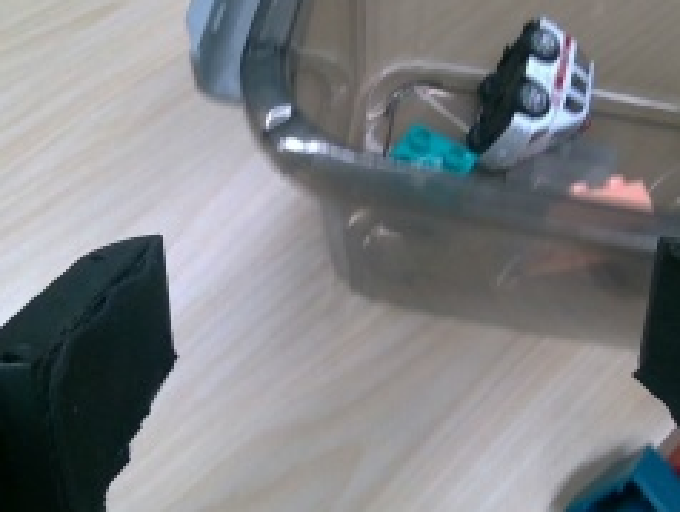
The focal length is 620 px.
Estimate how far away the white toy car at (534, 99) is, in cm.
26.6
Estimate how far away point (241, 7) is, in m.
0.172
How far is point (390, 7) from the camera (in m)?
0.325
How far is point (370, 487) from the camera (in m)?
0.230
